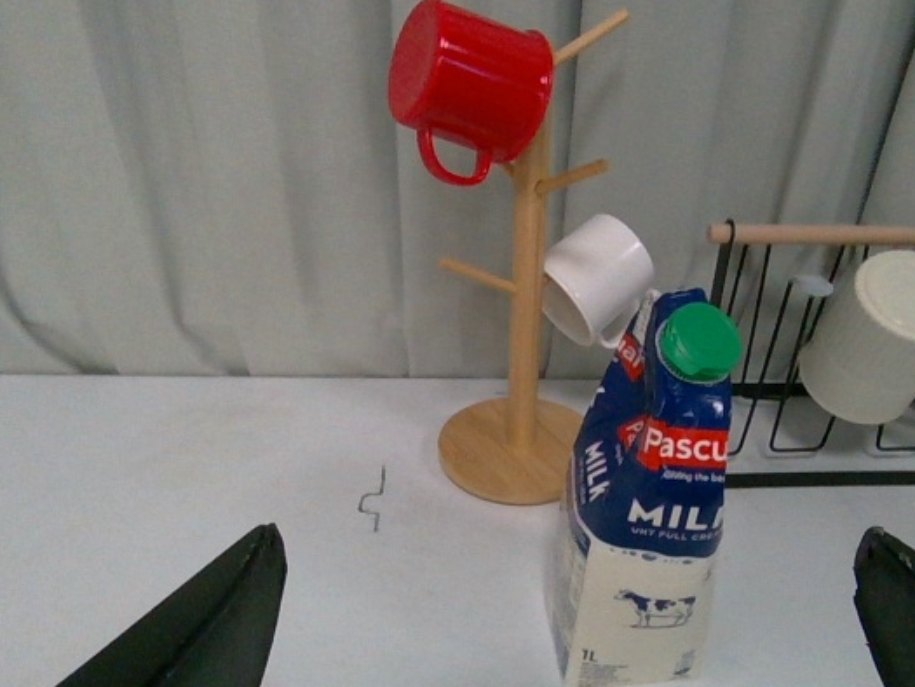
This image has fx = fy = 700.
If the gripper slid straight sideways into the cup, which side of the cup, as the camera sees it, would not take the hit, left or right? right
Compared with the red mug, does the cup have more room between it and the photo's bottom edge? no
